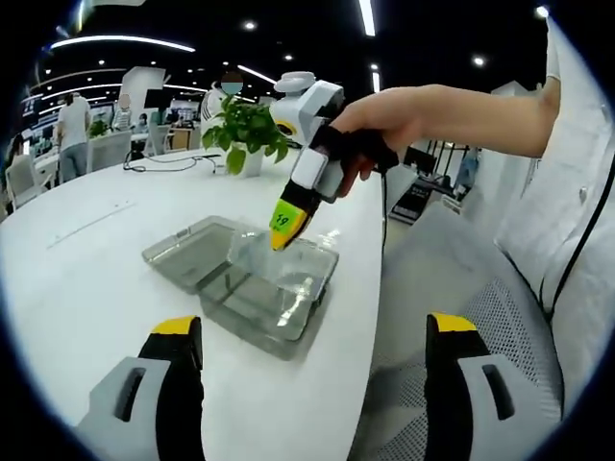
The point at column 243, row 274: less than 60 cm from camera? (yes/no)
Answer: Yes.
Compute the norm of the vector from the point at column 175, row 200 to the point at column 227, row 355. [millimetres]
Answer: 427 mm.
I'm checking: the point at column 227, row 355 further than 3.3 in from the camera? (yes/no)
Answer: Yes.
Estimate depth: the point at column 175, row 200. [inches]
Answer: 16.9 in.
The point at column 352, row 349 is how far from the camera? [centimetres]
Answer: 19.9 cm.
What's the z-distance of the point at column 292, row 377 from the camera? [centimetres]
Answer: 15.6 cm.
